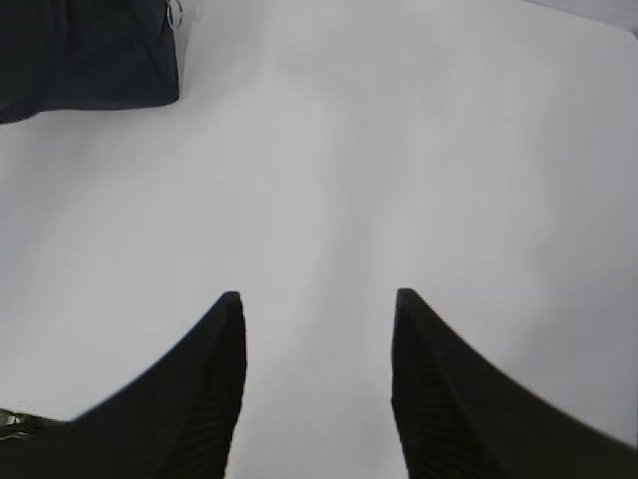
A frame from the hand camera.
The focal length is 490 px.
Operator: would 0.16 m of forward travel leave the gripper short of the bag located at column 91, row 55
A) No
B) Yes
Robot: B
Operator: how much to move the arm left or right and up or down so it lines up with the bag located at column 91, row 55
A) 0.179 m right, 0.029 m up
B) 0.179 m right, 0.029 m down
C) 0.179 m left, 0.029 m down
D) 0.179 m left, 0.029 m up
Robot: D
